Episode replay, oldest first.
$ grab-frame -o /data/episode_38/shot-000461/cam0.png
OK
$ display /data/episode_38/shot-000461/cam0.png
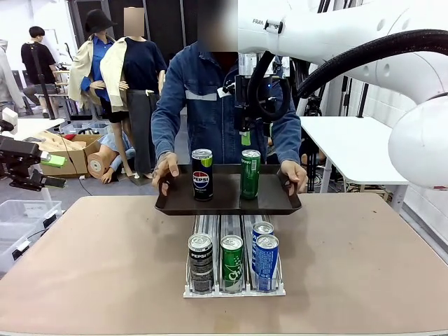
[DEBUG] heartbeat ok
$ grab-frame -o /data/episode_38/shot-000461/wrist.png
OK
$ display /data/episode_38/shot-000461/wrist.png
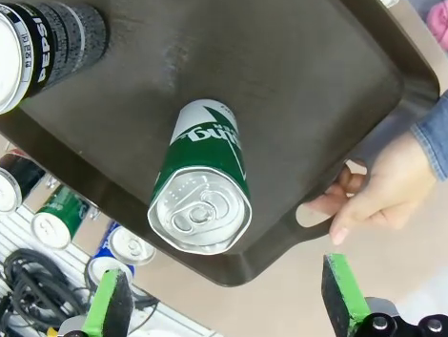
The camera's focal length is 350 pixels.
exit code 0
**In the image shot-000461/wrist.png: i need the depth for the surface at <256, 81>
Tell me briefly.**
It's 29.0 centimeters away.

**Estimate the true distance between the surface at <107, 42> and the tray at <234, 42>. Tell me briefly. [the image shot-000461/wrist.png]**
About 10.8 centimeters, straight-line.

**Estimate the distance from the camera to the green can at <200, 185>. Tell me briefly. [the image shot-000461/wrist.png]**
18.3 centimeters from the camera.

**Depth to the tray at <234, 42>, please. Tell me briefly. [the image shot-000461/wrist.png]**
27.4 centimeters.

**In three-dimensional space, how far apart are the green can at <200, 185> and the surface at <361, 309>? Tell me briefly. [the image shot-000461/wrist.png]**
Around 10.7 centimeters.

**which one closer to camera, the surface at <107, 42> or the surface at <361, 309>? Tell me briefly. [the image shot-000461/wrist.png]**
The surface at <361, 309>, I think.

